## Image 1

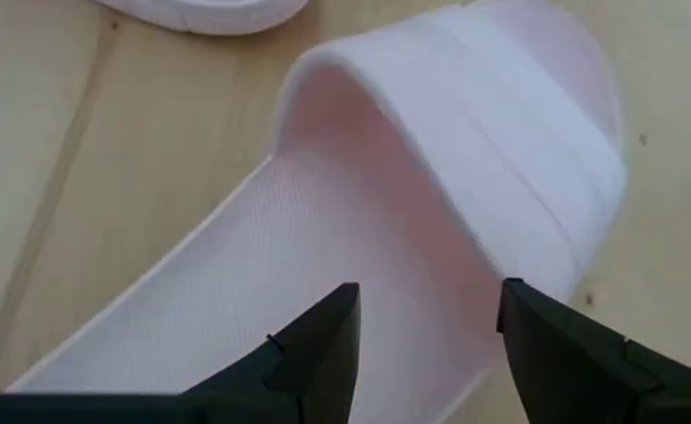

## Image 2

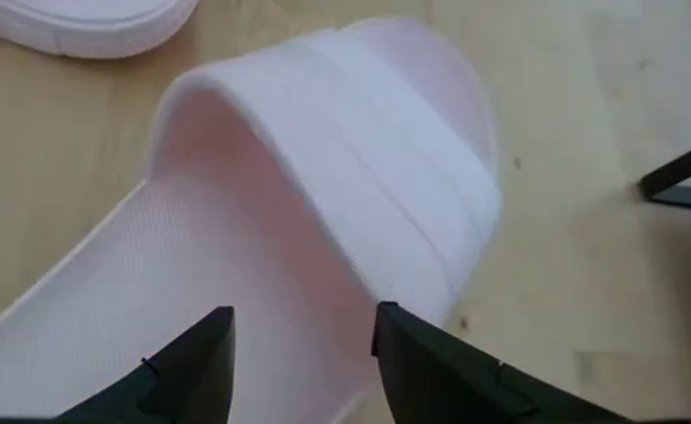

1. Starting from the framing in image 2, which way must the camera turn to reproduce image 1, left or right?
left
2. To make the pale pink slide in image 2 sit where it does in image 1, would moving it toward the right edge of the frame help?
yes
